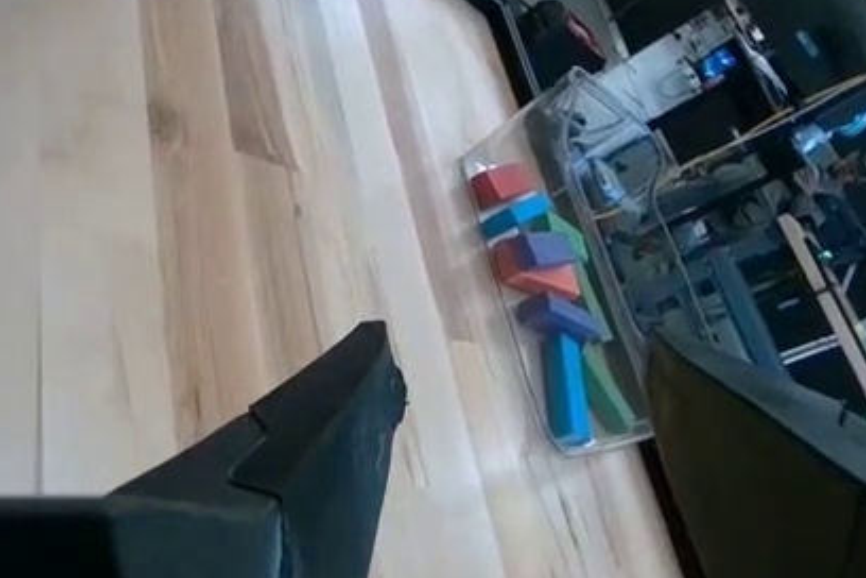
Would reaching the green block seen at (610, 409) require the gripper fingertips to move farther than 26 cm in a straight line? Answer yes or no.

yes

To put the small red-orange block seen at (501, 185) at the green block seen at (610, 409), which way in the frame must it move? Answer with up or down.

down

